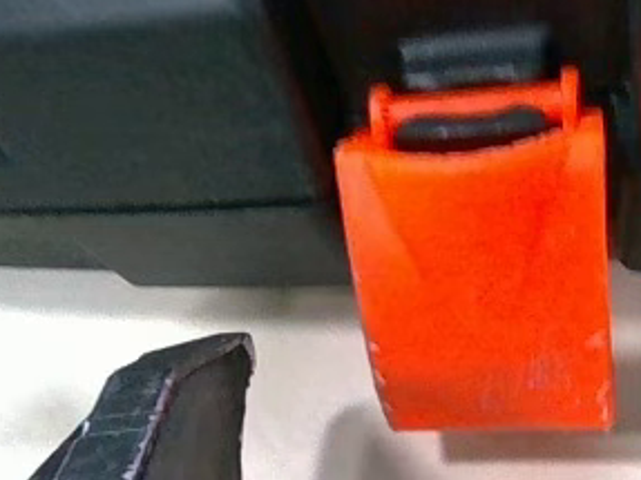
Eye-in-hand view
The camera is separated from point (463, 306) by 8.8 cm.
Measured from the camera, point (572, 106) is 8.3 cm away.
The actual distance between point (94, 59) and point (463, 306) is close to 4.1 cm.
